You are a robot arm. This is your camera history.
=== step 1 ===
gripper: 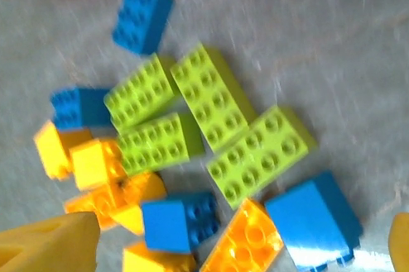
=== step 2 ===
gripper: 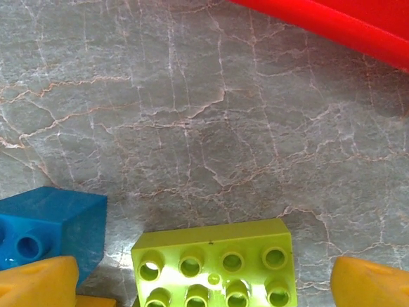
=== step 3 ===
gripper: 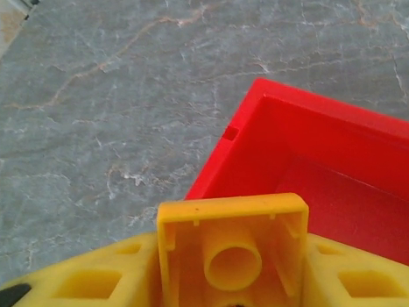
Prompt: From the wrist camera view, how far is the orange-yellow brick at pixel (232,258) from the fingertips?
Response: 17 millimetres

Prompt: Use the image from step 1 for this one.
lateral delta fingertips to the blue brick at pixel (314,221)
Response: right: 35 millimetres

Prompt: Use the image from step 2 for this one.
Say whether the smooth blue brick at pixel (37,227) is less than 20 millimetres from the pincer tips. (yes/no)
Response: no

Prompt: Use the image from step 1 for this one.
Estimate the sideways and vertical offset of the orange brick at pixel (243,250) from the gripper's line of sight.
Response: left: 1 millimetre; down: 90 millimetres

